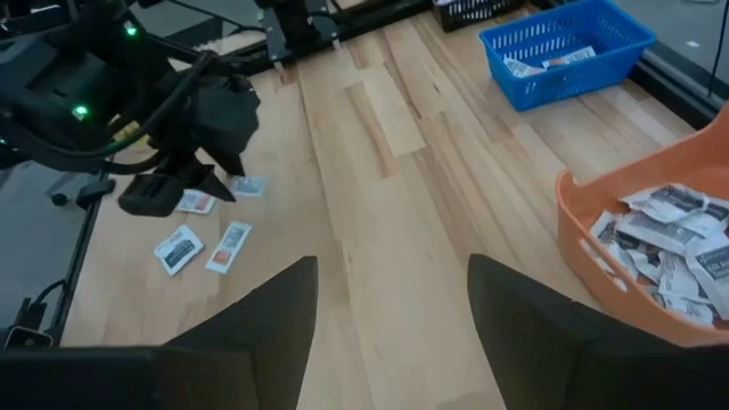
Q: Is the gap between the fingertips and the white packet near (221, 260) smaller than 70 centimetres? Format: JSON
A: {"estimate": true}
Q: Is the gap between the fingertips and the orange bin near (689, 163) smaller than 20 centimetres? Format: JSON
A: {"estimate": false}
